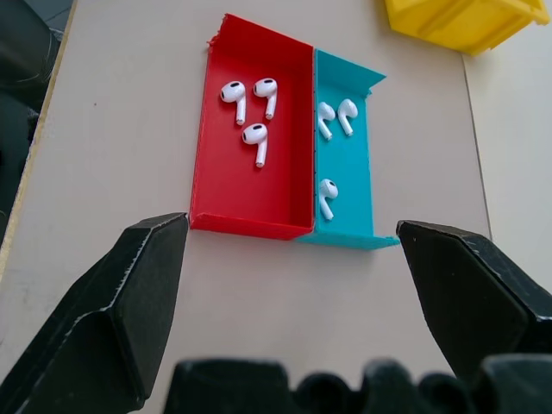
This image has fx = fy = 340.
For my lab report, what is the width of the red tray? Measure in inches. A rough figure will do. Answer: 3 inches
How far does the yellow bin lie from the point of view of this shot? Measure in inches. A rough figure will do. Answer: 15 inches
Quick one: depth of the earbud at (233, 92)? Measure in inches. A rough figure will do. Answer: 10 inches
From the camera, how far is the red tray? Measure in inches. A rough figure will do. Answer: 9 inches
